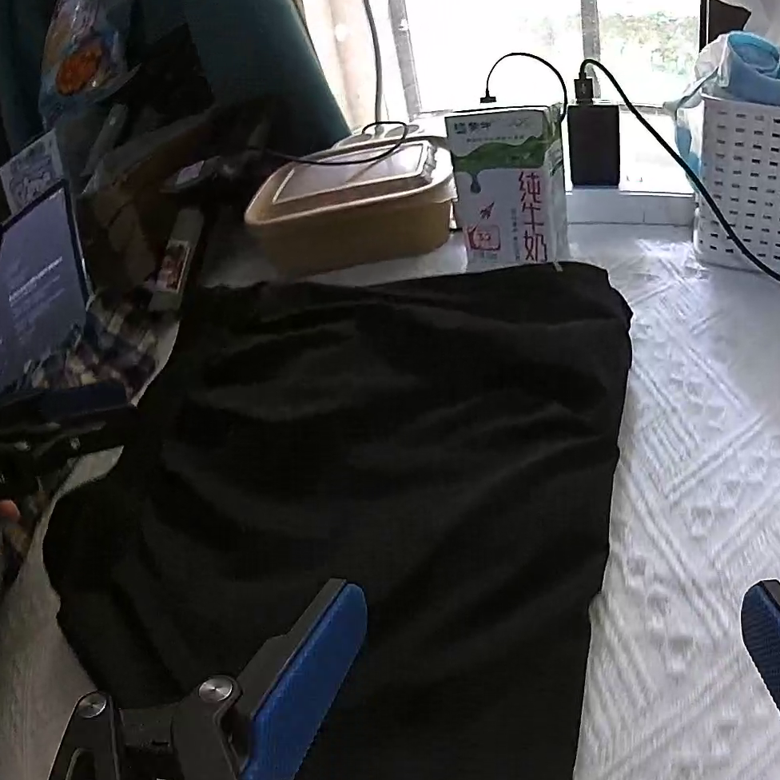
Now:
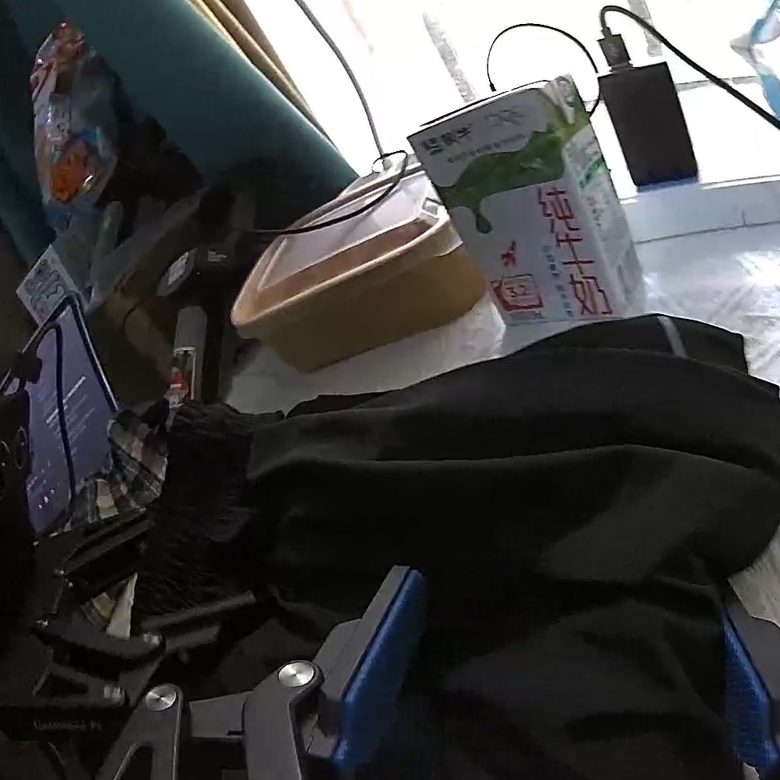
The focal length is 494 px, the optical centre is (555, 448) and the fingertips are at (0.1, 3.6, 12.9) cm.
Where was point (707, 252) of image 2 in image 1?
[615, 235]
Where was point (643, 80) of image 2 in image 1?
[598, 114]
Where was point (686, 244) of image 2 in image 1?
[601, 228]
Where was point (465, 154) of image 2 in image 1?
[480, 139]
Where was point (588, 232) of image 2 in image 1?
[546, 205]
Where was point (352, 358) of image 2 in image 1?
[335, 271]
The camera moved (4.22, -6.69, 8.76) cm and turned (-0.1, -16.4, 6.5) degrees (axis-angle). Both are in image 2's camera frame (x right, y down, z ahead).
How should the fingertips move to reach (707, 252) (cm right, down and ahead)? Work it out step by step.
Match in image 1: (615, 235)
Lens distortion: too large to triangulate
Estimated depth ≈ 21.7 cm
Right of the camera ≈ 7.3 cm
Down from the camera ≈ -9.5 cm
Offset = (right, down, depth) − fingertips = (7.3, -9.5, 21.7) − (0.1, 3.6, 12.9) = (7.2, -13.1, 8.8) cm
Between the fingers? no
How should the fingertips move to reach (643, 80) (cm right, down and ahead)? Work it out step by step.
Match in image 1: (598, 114)
Lens distortion: too large to triangulate
Estimated depth ≈ 18.4 cm
Right of the camera ≈ 4.2 cm
Down from the camera ≈ -17.5 cm
Offset = (right, down, depth) − fingertips = (4.2, -17.5, 18.4) − (0.1, 3.6, 12.9) = (4.1, -21.1, 5.5) cm
Between the fingers? no
